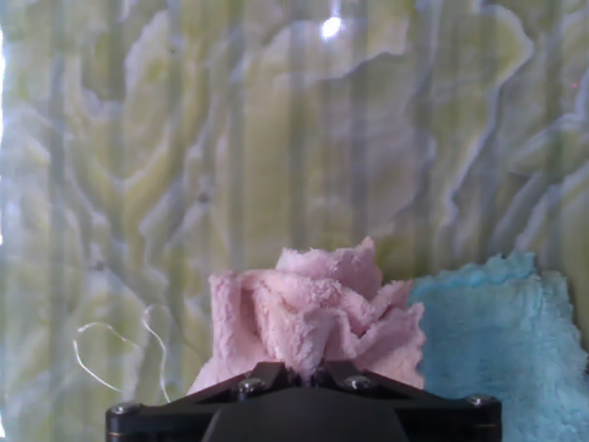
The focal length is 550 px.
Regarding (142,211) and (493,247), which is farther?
(142,211)

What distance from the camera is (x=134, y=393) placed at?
1.202 ft

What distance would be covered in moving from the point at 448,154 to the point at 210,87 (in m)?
0.158

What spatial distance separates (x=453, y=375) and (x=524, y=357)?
43mm

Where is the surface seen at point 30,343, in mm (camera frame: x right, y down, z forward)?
(-173, 80, 374)

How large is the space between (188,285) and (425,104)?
19.0 centimetres

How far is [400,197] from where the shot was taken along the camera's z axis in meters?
0.347

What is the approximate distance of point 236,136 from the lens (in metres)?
0.358

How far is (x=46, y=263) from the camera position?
1.221 ft

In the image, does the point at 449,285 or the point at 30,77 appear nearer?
the point at 449,285

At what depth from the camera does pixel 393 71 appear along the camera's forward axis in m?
0.347

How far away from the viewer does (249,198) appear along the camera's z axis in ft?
1.173

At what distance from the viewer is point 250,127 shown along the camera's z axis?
35.7 cm

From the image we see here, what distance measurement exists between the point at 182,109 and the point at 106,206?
0.264 ft

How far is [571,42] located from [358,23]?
0.130 m

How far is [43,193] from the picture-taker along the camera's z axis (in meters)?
0.372

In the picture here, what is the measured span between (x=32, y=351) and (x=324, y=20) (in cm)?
28.7

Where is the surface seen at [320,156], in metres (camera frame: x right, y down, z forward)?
(0.017, -0.041, 0.352)

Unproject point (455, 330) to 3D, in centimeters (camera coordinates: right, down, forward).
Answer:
(9.6, 6.6, 32.9)

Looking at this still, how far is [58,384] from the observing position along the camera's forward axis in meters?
0.372

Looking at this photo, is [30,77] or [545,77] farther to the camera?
[30,77]
